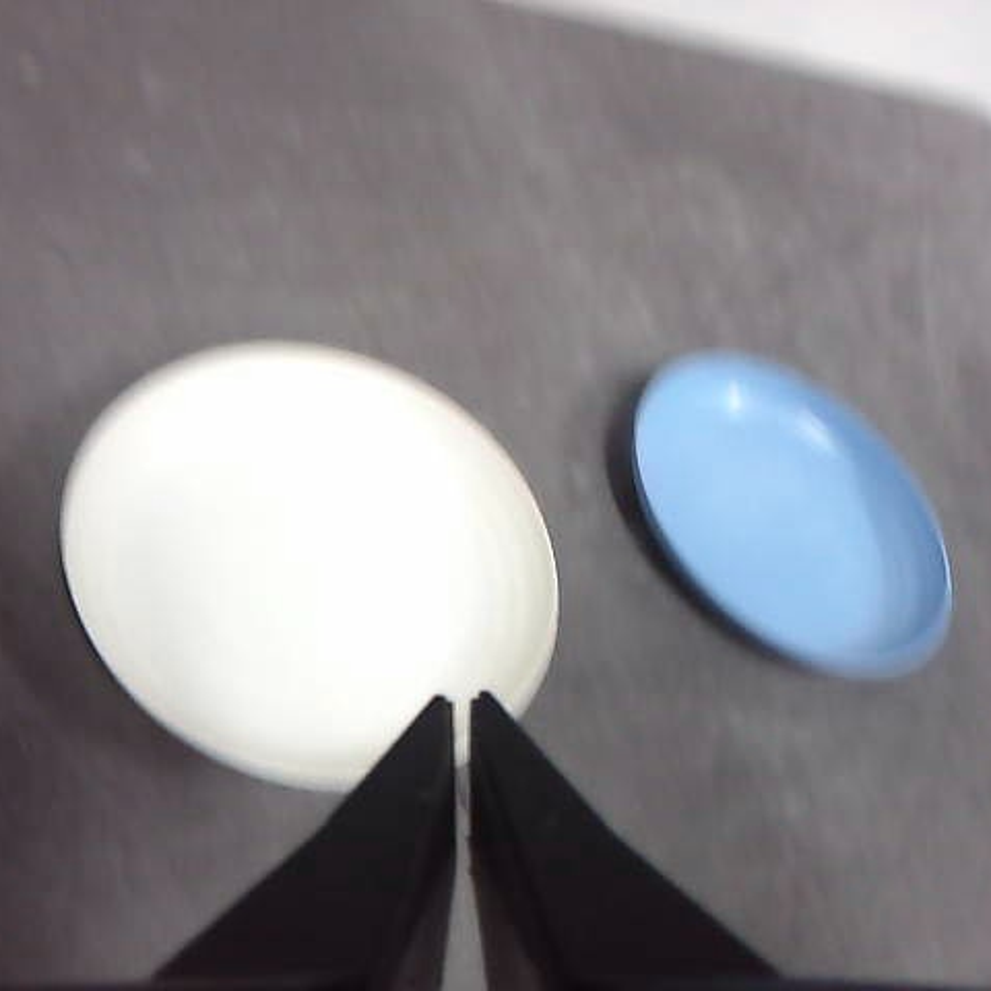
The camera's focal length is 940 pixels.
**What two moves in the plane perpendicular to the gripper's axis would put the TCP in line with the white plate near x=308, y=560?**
Aligning the claw with the white plate near x=308, y=560 in the gripper's own frame takes 7cm to the left and 9cm down.

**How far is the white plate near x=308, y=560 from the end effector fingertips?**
The white plate near x=308, y=560 is located 28cm from the end effector's fingertips.

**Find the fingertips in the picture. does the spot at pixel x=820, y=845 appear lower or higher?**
In the picture, the spot at pixel x=820, y=845 appears lower than the fingertips.

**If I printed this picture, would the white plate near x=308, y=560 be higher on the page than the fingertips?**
Yes.

